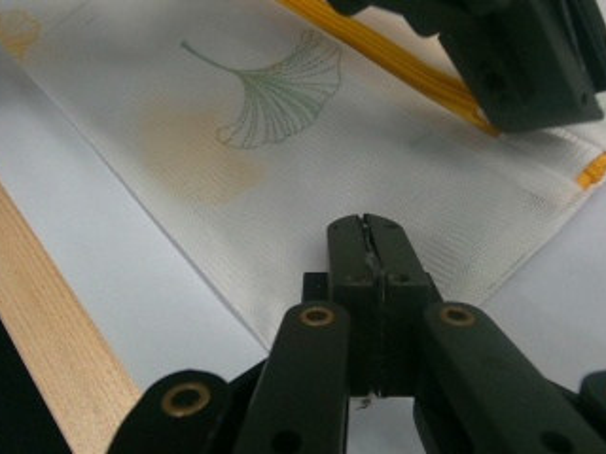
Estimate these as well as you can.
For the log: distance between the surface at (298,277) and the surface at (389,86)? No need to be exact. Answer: around 7 cm
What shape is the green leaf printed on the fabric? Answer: It is fan-shaped with a thin stem.
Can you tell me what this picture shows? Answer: A dark gripper is positioned over a white mesh fabric item with yellow edging and leaf prints, lying on a white surface beside a strip of light wood.
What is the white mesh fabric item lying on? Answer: A plain white surface
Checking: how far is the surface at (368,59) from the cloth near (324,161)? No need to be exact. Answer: around 4 cm
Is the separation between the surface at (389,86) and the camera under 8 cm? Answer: no
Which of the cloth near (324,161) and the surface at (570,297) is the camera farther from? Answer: the cloth near (324,161)
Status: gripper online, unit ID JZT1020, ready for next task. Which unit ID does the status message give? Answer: JZT1020
